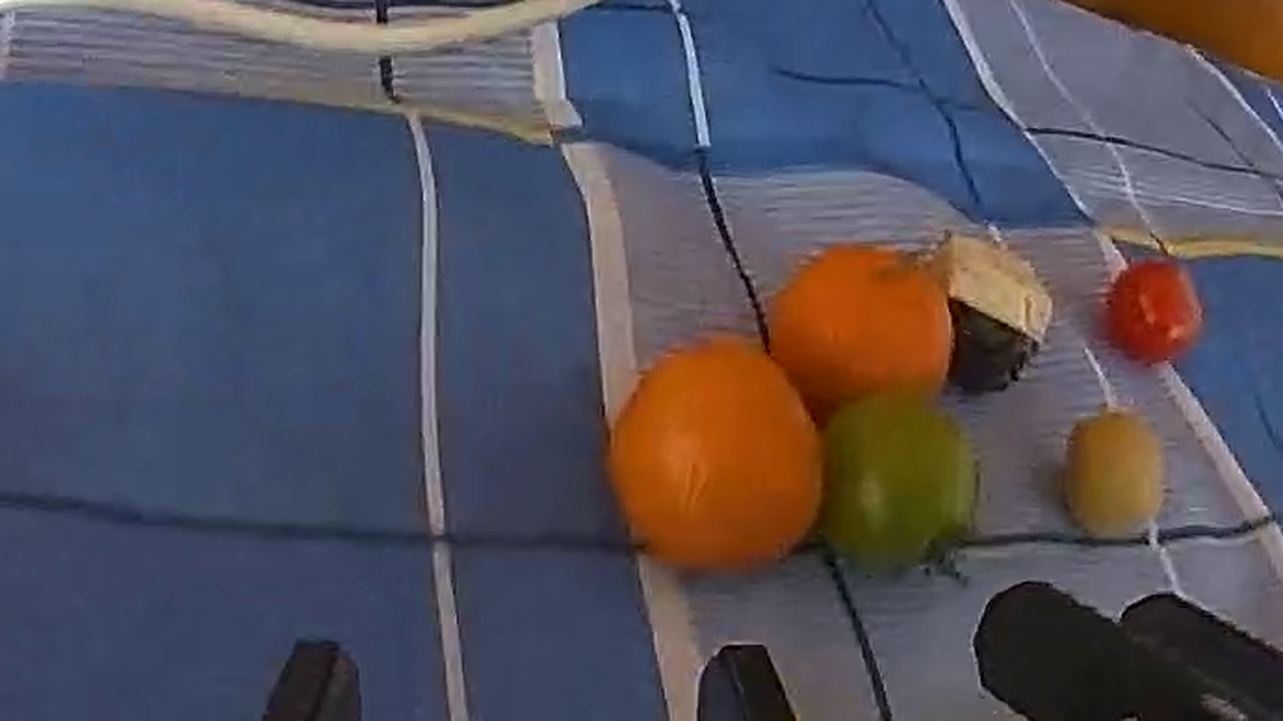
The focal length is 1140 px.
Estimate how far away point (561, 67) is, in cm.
27.9
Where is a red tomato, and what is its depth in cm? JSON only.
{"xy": [1152, 311], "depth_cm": 26.9}
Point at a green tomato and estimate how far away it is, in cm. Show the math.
Position in the image: (897, 478)
Opposite edges: (893, 572), (906, 391)
Apparent size = sqrt((906 - 893)^2 + (572 - 391)^2) = 181 px
Real size ≈ 3.4 cm
Distance from the camera = focal length * real size / apparent size = 1140 * 3.4 / 181 = 21.4 cm
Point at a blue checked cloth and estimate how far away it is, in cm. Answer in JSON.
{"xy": [164, 307], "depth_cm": 19.6}
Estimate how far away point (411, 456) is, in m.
0.197
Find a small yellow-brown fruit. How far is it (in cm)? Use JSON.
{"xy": [1114, 469], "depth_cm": 22.4}
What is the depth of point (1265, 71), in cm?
50.6
